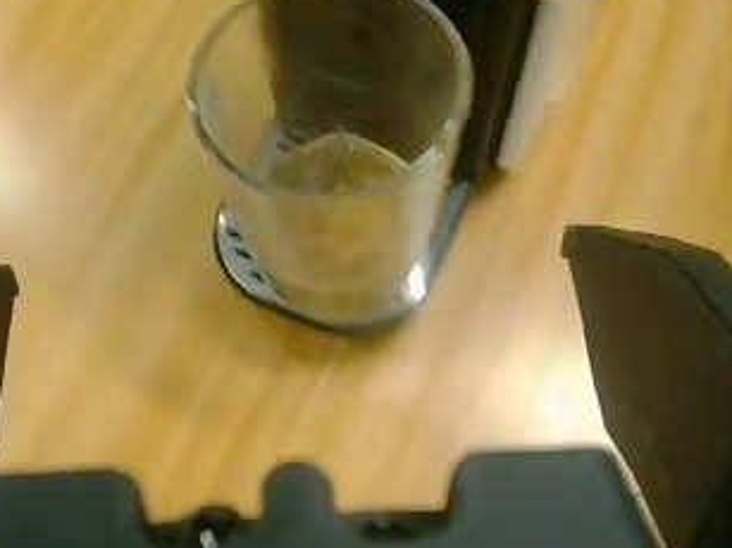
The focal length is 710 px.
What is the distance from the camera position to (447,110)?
20.2 cm

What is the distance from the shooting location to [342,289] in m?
0.227

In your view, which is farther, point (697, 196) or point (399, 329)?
point (697, 196)

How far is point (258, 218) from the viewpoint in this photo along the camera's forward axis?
19.5cm

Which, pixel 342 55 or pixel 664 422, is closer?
pixel 664 422

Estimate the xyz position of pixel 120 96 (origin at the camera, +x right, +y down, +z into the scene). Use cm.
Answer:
(-11.3, -8.2, 32.2)

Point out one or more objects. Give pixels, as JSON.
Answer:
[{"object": "little coffee", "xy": [330, 189]}]

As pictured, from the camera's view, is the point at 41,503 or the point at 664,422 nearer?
the point at 41,503

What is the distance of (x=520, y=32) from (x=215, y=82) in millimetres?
88

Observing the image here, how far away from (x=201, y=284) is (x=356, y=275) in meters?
0.087

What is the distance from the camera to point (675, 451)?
0.093m

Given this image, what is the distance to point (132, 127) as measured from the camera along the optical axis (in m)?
0.315

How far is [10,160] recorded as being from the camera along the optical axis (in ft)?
1.008

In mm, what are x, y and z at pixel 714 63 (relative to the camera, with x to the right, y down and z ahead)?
(147, -89, 325)

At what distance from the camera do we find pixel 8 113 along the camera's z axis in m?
0.319

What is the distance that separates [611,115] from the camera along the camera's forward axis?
0.314m

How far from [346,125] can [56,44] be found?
17.0 cm

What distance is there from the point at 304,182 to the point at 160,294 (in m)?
0.074
